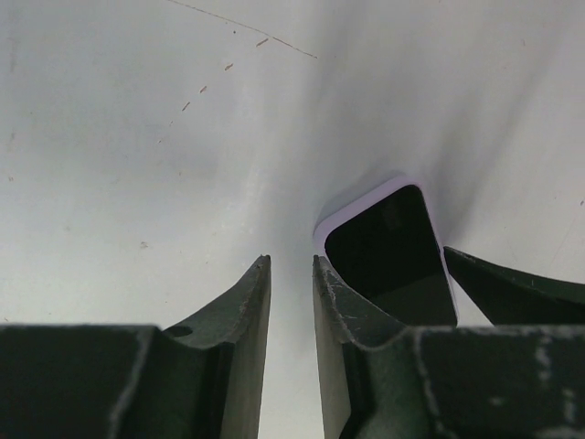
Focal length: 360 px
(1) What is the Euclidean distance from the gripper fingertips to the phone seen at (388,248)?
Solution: 9.4 cm.
